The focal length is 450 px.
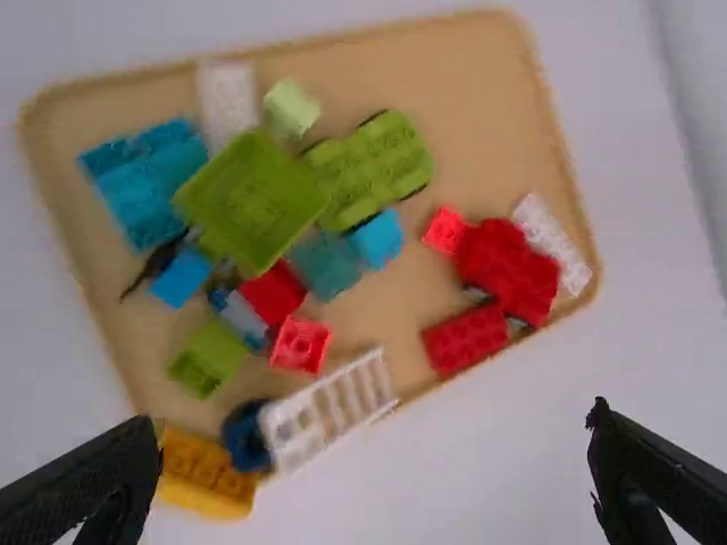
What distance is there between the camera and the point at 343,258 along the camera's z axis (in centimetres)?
29.5

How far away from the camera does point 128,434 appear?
8.4cm

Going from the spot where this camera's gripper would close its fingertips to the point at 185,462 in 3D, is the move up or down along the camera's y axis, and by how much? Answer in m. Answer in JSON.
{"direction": "down", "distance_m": 0.072}

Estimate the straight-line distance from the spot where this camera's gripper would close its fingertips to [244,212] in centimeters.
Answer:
19.8

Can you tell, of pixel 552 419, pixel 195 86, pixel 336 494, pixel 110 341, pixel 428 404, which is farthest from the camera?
pixel 552 419

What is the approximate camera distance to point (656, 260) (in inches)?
17.34

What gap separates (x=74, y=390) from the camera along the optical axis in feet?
0.842

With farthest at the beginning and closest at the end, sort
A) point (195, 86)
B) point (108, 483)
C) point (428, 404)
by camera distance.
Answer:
point (428, 404) > point (195, 86) > point (108, 483)

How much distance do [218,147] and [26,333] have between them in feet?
0.505

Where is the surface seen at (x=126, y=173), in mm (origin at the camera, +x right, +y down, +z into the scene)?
(-139, -59, 248)

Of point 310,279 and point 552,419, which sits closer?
point 310,279

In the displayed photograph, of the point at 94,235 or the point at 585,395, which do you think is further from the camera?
the point at 585,395

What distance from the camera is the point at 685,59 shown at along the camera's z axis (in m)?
0.461

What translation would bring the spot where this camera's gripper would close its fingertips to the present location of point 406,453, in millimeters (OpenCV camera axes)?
(24, 98, 237)

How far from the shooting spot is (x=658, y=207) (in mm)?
445

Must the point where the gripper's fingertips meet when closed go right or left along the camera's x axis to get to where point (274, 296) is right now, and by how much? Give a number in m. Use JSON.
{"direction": "left", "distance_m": 0.061}

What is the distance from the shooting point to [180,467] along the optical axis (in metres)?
0.248

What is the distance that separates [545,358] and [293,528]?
0.242m

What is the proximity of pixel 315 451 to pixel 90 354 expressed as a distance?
14.5 centimetres

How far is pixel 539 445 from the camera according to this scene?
0.376m

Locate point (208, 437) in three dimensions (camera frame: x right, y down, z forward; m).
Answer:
(-0.104, 0.102, 0.278)

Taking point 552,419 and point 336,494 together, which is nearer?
point 336,494

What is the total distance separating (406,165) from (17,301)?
250mm

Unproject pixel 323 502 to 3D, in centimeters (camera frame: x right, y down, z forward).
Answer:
(-3.5, 15.7, 30.7)

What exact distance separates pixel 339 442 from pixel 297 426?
0.031m

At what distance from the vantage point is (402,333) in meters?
0.331

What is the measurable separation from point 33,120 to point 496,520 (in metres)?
0.424
